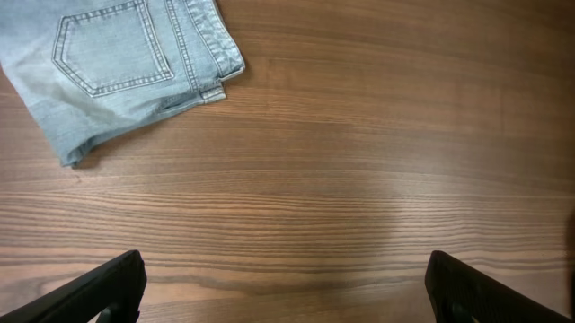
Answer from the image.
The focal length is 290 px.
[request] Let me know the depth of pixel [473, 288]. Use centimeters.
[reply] 7.2cm
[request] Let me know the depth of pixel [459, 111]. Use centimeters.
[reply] 55.3cm
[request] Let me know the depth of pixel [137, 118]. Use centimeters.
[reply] 38.4cm
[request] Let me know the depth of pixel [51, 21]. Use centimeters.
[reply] 37.4cm
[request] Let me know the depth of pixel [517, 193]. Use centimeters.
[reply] 56.4cm
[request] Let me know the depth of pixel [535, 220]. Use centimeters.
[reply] 56.7cm
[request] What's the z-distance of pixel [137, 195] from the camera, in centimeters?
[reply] 40.4cm
